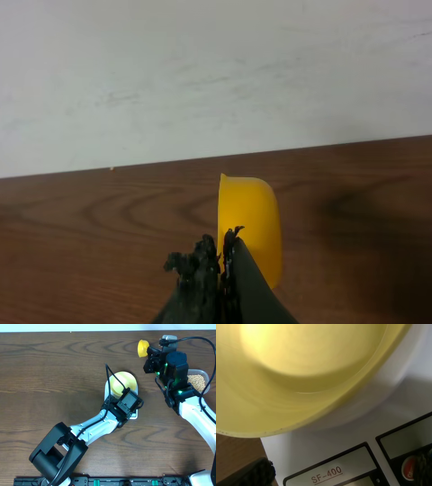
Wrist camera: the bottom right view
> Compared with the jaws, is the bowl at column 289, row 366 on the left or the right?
left
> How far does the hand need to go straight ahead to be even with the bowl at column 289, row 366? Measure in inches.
roughly 1.2 in
